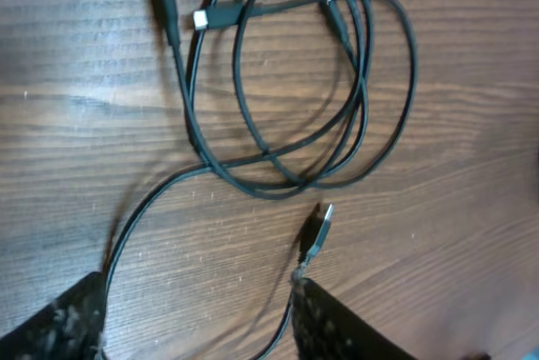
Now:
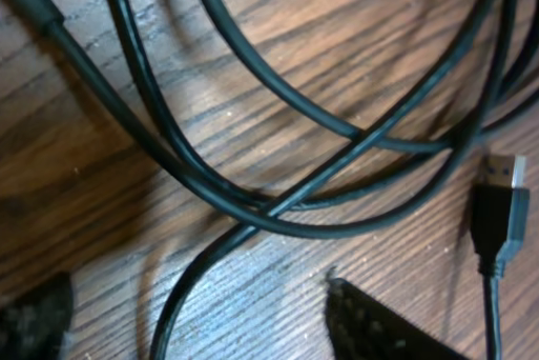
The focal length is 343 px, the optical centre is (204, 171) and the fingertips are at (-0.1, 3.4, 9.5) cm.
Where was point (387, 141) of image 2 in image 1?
[278, 162]
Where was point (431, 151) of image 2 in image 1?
[295, 181]
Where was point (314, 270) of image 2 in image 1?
[219, 220]
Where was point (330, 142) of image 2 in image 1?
[254, 152]
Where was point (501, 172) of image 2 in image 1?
[322, 211]
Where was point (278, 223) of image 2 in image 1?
[224, 171]
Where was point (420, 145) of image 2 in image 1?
[292, 175]
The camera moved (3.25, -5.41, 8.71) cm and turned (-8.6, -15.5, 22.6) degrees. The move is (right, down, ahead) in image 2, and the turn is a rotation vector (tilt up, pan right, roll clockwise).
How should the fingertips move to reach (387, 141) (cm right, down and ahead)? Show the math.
In image 1: (278, 162)
Lens distortion: small
Without the rotation = (278, 162) rotated by (8.6, 15.5, -22.6) degrees = (363, 56)
Parallax in y = 56 - 141 = -85 px
Pixels from centre = 56 - 171 = -115 px
Depth = (focal length · move down - pixels from centre · move ahead) / parallax = (343 · (-5.41) - (-115) · 8.71) / (-85) = (-1855.63 - (-1001.65)) / (-85) = -853.98 / (-85) = 10.0 cm
Right of the camera = (x - centre x) · depth / focal length = (387 - 204) · 10.0 / 343 = 5.3 cm
Down from the camera = (y - centre y) · depth / focal length = (141 - 171) · 10.0 / 343 = -0.9 cm
Offset = (right, down, depth) - fingertips = (5.3, -0.9, 10.0) - (-0.1, 3.4, 9.5) = (5.4, -4.3, 0.5) cm
Between the fingers? no
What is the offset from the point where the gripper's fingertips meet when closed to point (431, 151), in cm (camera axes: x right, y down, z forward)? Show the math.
In image 1: (295, 181)
Lens distortion: small
Without the rotation = (295, 181) rotated by (8.6, 15.5, -22.6) degrees = (390, 68)
Parallax in y = 68 - 151 = -83 px
Pixels from centre = 68 - 171 = -103 px
Depth = (focal length · move down - pixels from centre · move ahead) / parallax = (343 · (-5.41) - (-103) · 8.71) / (-83) = (-1855.63 - (-897.13)) / (-83) = -958.5 / (-83) = 11.5 cm
Right of the camera = (x - centre x) · depth / focal length = (431 - 204) · 11.5 / 343 = 7.6 cm
Down from the camera = (y - centre y) · depth / focal length = (151 - 171) · 11.5 / 343 = -0.7 cm
Offset = (right, down, depth) - fingertips = (7.6, -0.7, 11.5) - (-0.1, 3.4, 9.5) = (7.7, -4.1, 2.0) cm
Between the fingers? no
